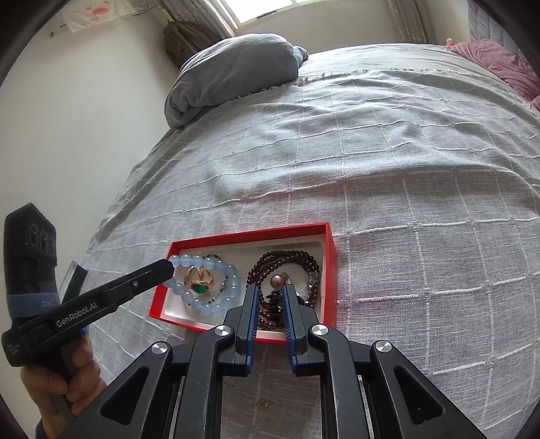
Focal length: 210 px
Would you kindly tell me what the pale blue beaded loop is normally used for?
Wearing as jewellery
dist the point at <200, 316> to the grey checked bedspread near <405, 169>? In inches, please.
10.6in
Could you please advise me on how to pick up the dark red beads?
Grip the strand gently and lift it slowly so that it doesn't snag or break.
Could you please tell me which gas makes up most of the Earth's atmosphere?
Nitrogen
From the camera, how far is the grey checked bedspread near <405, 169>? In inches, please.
7.6in
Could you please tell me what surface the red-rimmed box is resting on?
A grey, wrinkled fabric cover
